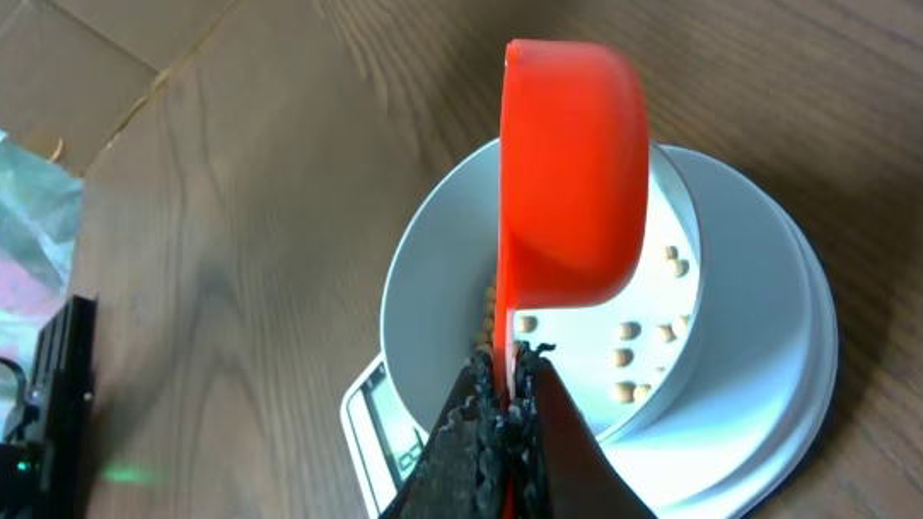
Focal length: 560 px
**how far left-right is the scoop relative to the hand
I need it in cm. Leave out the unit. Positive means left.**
-1.6

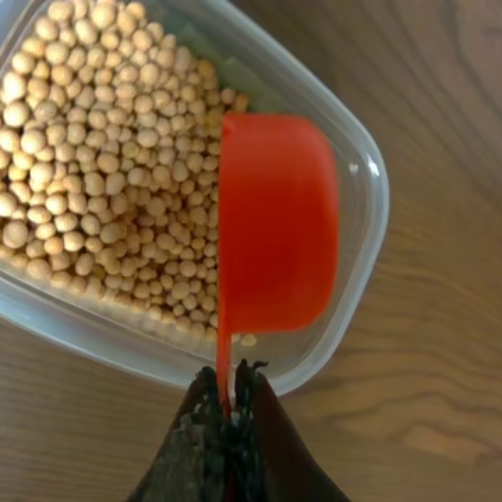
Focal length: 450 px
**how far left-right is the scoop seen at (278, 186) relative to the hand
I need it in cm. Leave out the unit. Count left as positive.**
-1.4

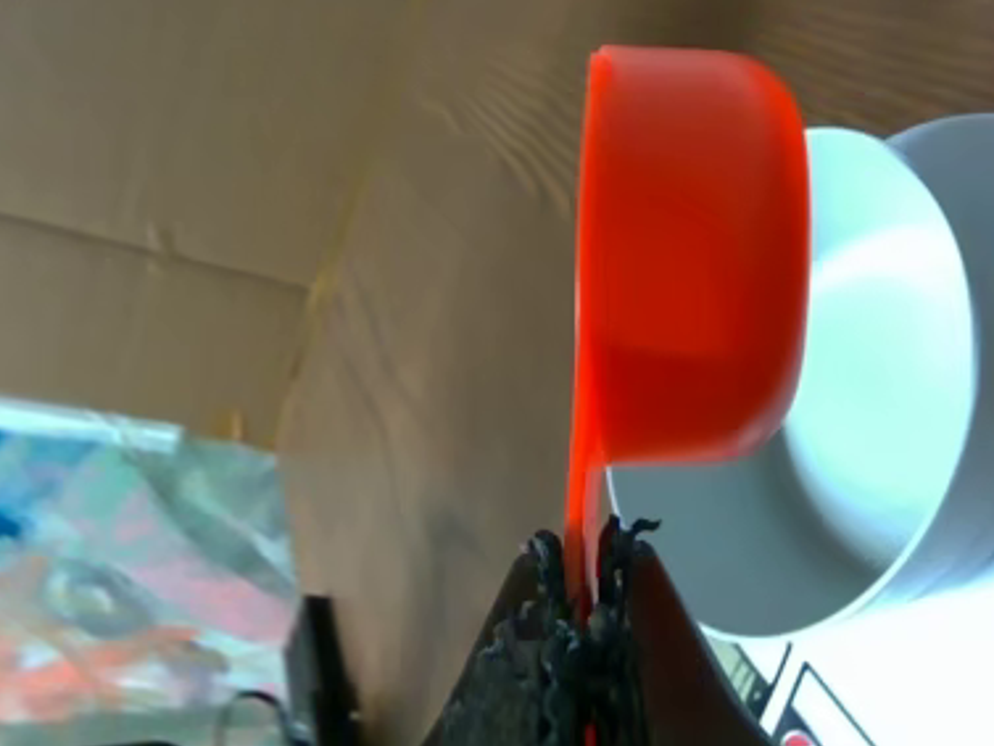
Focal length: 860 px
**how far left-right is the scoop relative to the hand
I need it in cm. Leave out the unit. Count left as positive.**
-1.7

